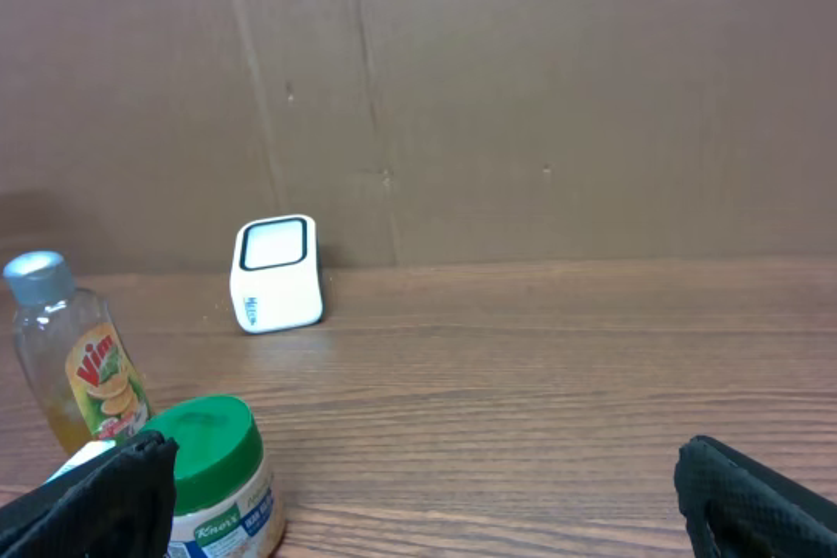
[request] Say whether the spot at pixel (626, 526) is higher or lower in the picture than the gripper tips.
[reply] lower
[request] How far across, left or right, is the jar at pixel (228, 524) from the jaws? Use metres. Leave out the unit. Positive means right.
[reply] -0.110
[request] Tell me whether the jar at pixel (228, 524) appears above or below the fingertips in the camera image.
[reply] below
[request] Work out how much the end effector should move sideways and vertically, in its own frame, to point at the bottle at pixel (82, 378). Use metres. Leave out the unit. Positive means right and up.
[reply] [-0.234, -0.124]
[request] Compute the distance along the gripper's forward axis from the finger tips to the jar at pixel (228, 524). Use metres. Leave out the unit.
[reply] 0.109
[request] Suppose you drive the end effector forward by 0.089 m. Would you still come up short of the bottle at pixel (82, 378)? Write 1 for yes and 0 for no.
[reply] 1
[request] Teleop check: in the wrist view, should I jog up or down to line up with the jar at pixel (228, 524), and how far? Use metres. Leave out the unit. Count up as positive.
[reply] -0.153
